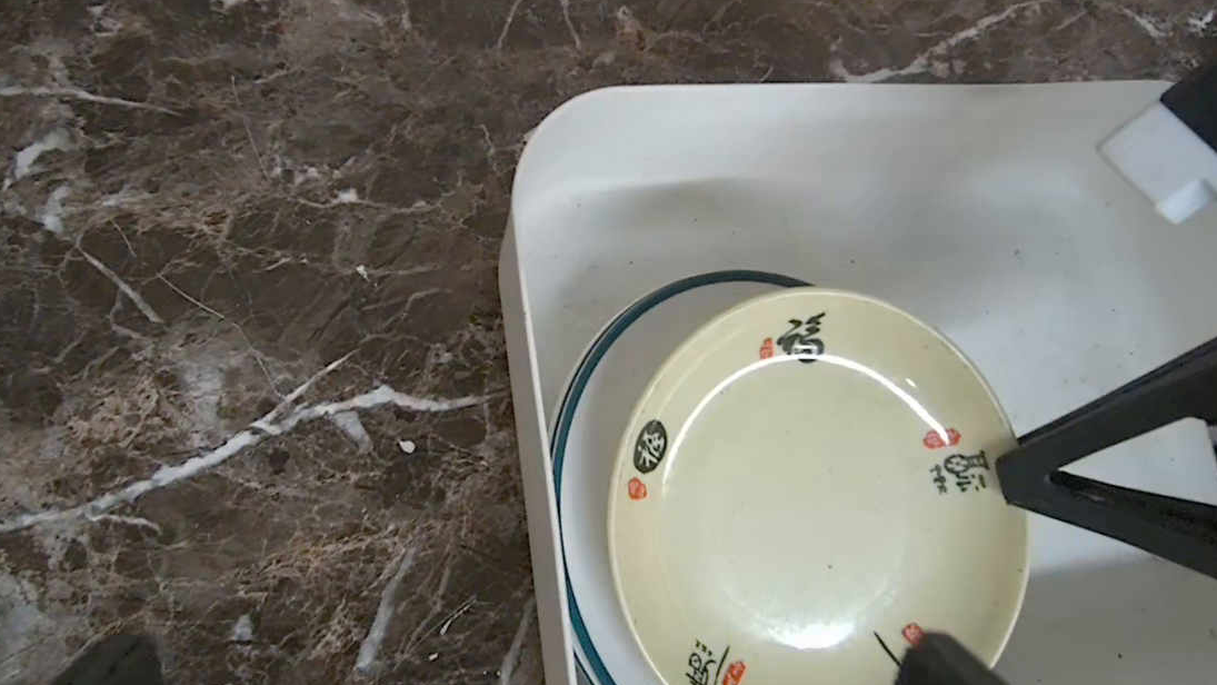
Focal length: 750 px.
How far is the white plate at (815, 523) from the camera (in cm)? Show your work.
Physical size ≈ 15.2 cm
Opposite edges: (655, 666), (981, 375)
Size in pixels = sqrt((981 - 655)^2 + (666 - 375)^2) = 437 px
Depth = focal length * physical size / size in pixels = 750 * 15.2 / 437 = 26.1 cm
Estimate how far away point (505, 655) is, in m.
0.285
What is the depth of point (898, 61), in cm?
42.6
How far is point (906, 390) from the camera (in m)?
0.280
